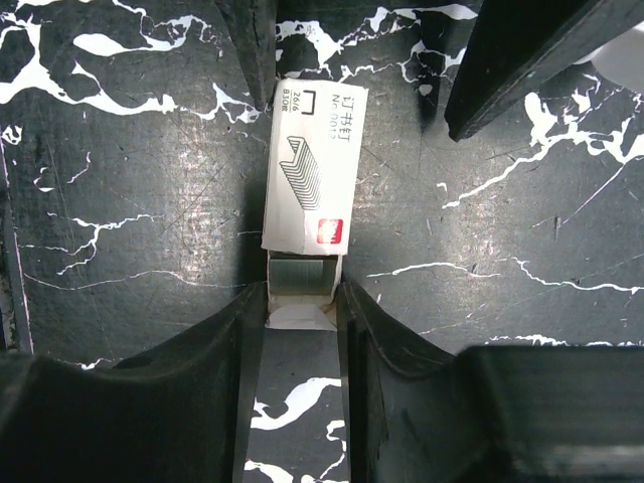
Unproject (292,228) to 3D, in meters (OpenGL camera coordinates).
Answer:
(-0.010, 0.005, -0.128)

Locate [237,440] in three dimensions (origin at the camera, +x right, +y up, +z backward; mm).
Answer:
(-22, -51, -102)

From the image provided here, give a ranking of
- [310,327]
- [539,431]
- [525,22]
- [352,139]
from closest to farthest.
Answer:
[539,431], [525,22], [352,139], [310,327]

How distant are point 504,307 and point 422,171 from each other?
0.222ft

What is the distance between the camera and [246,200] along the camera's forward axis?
14.4 centimetres

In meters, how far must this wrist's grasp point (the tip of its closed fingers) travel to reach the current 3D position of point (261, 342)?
0.03

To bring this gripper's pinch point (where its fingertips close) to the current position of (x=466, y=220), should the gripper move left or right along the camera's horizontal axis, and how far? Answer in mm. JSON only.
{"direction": "right", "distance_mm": 64}

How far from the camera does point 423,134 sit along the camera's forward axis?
14.4 cm

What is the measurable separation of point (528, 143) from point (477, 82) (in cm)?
4.6

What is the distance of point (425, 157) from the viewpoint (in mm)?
146

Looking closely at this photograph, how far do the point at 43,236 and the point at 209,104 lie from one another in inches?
3.03

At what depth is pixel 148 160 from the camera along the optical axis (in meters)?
0.14

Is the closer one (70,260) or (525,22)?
(525,22)

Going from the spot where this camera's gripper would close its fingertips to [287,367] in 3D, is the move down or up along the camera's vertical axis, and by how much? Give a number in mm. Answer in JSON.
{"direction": "down", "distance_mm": 33}

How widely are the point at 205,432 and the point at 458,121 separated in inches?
4.42

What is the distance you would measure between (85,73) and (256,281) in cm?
9.1

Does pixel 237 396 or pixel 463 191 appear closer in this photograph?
pixel 237 396

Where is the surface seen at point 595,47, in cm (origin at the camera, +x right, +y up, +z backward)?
(5.9, 4.3, -8.5)

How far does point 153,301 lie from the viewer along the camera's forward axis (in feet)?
0.49

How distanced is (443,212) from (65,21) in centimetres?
14.4

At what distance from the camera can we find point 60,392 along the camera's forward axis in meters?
0.04

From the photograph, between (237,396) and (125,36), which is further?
(125,36)

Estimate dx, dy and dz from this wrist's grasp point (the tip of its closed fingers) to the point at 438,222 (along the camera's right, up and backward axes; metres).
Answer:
(0.052, 0.025, -0.003)

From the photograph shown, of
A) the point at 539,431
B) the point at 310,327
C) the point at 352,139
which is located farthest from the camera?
the point at 310,327

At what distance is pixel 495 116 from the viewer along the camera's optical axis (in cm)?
11.4

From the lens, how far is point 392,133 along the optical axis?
14.3cm

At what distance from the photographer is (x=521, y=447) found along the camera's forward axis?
0.03 meters
